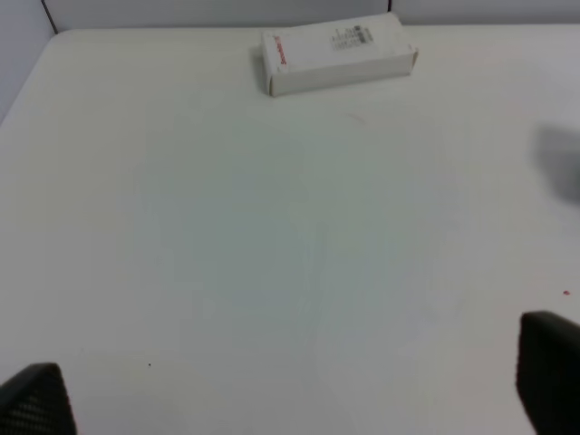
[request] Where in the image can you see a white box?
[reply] (337,53)
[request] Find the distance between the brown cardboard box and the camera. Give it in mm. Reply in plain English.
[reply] I can't tell, because I don't see any brown cardboard box.
